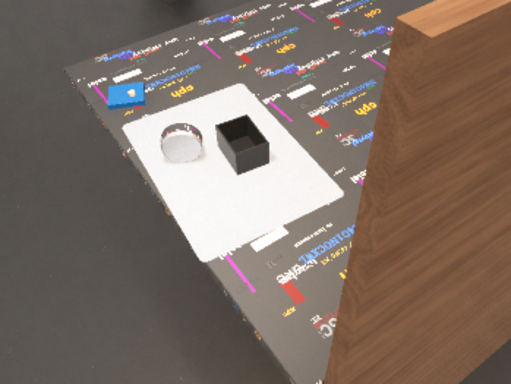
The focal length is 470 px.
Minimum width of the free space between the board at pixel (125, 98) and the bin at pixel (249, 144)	23.3 centimeters
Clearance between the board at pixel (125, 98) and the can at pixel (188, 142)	18.6 centimeters
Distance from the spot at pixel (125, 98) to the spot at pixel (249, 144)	33.3 centimeters
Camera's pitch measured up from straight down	42°
